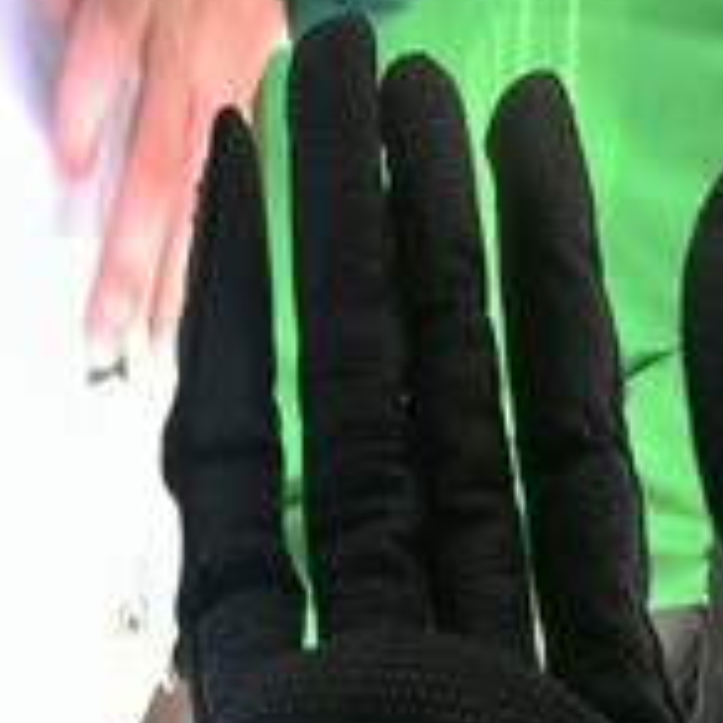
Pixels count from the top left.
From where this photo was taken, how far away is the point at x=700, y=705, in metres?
3.085
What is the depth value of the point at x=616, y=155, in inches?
55.7
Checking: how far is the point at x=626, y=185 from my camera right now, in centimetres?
142.0
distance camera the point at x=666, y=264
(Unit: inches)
56.1
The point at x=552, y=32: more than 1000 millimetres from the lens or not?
Yes
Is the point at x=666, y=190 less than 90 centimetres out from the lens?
No
